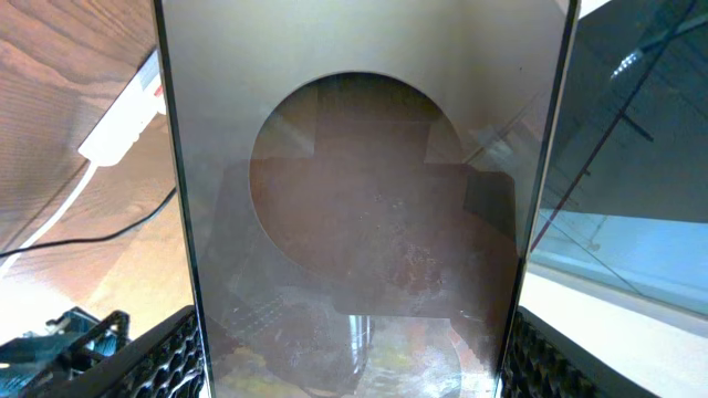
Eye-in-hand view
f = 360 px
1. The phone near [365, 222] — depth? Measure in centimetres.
8.3
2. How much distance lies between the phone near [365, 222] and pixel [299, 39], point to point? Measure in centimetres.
4.1
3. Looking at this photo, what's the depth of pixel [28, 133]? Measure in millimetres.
354
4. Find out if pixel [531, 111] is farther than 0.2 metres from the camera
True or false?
False
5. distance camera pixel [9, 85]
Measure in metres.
0.303
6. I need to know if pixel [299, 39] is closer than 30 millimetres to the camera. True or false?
False
